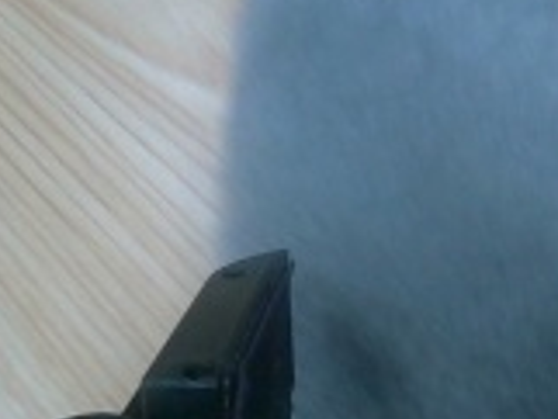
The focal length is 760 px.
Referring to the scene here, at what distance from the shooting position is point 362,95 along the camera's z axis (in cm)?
17.2

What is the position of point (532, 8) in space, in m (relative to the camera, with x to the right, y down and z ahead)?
(0.062, -0.049, 0.182)

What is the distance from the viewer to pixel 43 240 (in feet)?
0.52

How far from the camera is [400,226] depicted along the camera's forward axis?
0.502 feet

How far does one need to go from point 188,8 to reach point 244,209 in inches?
2.28

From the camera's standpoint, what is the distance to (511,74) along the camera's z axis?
0.17 m

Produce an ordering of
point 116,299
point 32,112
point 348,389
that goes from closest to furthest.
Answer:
point 348,389, point 116,299, point 32,112

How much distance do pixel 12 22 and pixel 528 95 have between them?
120 millimetres

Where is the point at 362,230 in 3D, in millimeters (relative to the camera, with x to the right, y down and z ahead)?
(17, 4, 153)

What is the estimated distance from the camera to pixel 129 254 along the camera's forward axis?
0.512ft

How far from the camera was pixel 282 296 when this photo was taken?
0.11 meters

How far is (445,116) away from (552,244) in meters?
0.04

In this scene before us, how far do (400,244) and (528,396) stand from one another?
0.132ft

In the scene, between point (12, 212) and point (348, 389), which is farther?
point (12, 212)

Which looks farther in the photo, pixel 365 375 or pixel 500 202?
pixel 500 202

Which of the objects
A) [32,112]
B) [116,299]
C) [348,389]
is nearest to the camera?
[348,389]

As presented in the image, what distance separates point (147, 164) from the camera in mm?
167

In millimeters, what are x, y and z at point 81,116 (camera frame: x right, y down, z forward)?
(-42, -20, 174)

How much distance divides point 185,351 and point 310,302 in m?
0.06

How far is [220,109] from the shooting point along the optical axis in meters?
0.17

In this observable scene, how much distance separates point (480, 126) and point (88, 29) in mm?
93

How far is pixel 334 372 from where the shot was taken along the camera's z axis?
0.427 ft
